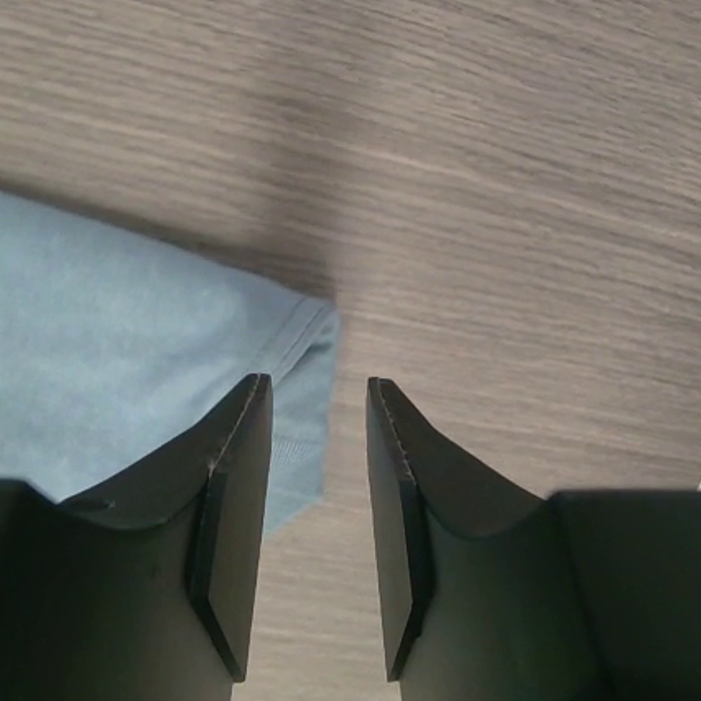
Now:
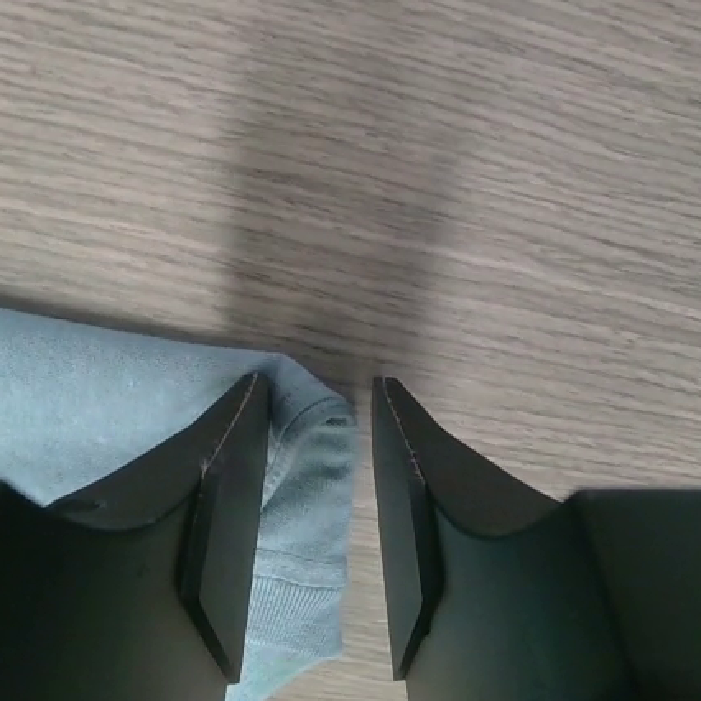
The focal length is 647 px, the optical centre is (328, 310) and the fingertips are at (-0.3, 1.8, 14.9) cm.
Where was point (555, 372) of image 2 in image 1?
[489, 258]
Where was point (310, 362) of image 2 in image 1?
[304, 248]
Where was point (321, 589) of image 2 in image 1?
[308, 442]
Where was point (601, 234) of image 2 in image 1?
[520, 148]
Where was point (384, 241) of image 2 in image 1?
[359, 150]
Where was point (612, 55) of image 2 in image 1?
[523, 13]
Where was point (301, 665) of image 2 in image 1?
[292, 512]
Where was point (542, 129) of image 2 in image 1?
[473, 67]
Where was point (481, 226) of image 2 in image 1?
[431, 141]
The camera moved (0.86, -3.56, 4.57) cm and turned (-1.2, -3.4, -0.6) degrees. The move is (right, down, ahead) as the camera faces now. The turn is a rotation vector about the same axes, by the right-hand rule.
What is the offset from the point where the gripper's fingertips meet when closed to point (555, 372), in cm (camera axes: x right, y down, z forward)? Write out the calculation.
Same point in image 1: (489, 258)
Lens distortion: small
With the camera's turn undone = (489, 258) rotated by (1.2, 3.4, 0.6) degrees = (531, 245)
Shift in y = 245 − 372 = -127 px
Pixels from centre = 245 − 310 = -65 px
Depth = (focal length × move down − pixels from centre × move ahead) / shift = (647 × (-3.56) − (-65) × 4.57) / (-127) = (-2303.32 − (-297.05)) / (-127) = -2006.27 / (-127) = 15.8 cm
Right of the camera = (x − centre x) × depth / focal length = (555 − 328) × 15.8 / 647 = 5.5 cm
Down from the camera = (y − centre y) × depth / focal length = (372 − 310) × 15.8 / 647 = 1.5 cm
Offset = (right, down, depth) − fingertips = (5.5, 1.5, 15.8) − (-0.3, 1.8, 14.9) = (5.8, -0.3, 0.9) cm
Between the fingers? no
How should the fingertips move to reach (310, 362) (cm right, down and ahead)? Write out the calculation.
Same point in image 1: (304, 248)
Lens distortion: small
With the camera's turn undone = (304, 248) rotated by (1.2, 3.4, 0.6) degrees = (343, 234)
Shift in y = 234 − 362 = -128 px
Pixels from centre = 234 − 310 = -76 px
Depth = (focal length × move down − pixels from centre × move ahead) / shift = (647 × (-3.56) − (-76) × 4.57) / (-128) = (-2303.32 − (-347.32)) / (-128) = -1956 / (-128) = 15.3 cm
Right of the camera = (x − centre x) × depth / focal length = (310 − 328) × 15.3 / 647 = -0.4 cm
Down from the camera = (y − centre y) × depth / focal length = (362 − 310) × 15.3 / 647 = 1.2 cm
Offset = (right, down, depth) − fingertips = (-0.4, 1.2, 15.3) − (-0.3, 1.8, 14.9) = (-0.1, -0.6, 0.4) cm
Between the fingers? maybe
